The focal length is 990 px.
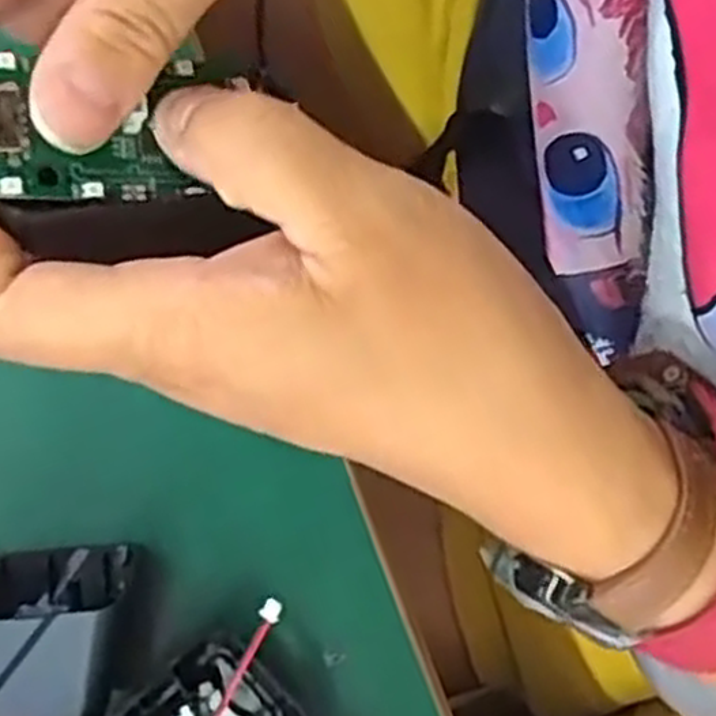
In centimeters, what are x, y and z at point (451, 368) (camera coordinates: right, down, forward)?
(1.7, 0.1, 18.1)

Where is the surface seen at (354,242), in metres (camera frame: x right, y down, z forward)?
(-0.001, -0.021, 0.177)

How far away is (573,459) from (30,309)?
0.339 ft

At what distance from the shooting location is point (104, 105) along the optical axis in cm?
18.2

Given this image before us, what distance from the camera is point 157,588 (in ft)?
1.01

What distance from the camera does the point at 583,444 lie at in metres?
0.19

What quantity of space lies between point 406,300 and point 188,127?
5.5 centimetres

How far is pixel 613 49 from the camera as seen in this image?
0.837 ft

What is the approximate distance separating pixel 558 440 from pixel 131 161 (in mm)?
99

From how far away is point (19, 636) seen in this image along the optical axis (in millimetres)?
255

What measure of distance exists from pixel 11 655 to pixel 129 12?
165 mm

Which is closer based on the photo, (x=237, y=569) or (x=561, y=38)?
(x=561, y=38)

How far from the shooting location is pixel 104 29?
17.5cm

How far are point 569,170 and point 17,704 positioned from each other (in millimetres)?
203

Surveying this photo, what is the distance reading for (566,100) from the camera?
0.28 metres

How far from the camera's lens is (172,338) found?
18.0 centimetres

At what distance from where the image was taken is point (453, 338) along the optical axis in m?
0.18

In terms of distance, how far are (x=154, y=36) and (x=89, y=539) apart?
18.1cm

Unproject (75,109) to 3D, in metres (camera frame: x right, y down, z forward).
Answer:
(-0.053, -0.047, 0.180)
